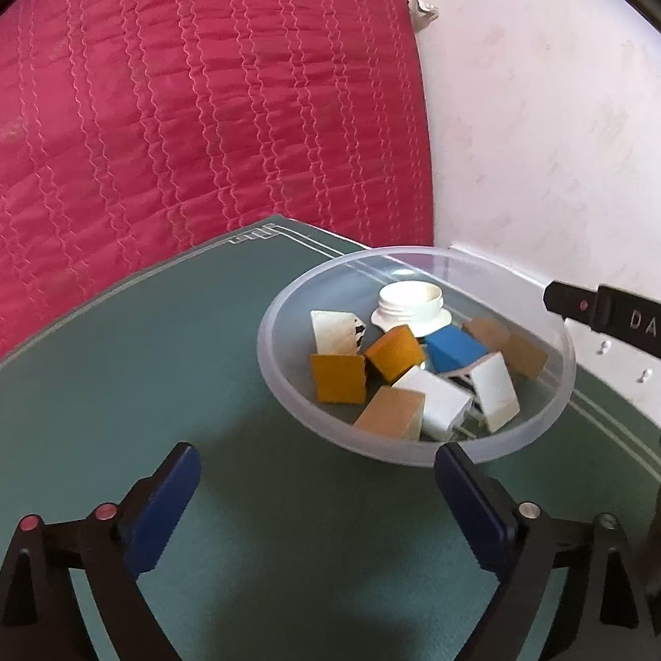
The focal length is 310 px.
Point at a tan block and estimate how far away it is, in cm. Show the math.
Position in the image: (389, 418)
Edges: (365, 407), (422, 419)
Span in pixels = sqrt((422 - 365)**2 + (419 - 407)**2) = 58 px
Real span ~ 3.1 cm
Distance = focal length * real span / span in pixels = 310 * 3.1 / 58 = 16.6 cm
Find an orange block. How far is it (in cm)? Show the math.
Position in the image: (338, 384)
Edges: (313, 379), (366, 379)
Span in pixels = 366 - 313 = 53 px
Real span ~ 3.1 cm
Distance = focal length * real span / span in pixels = 310 * 3.1 / 53 = 18.1 cm
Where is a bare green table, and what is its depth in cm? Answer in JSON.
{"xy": [124, 385], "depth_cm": 24.3}
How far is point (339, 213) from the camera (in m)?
0.640
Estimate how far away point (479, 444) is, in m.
0.125
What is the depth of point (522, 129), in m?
0.459
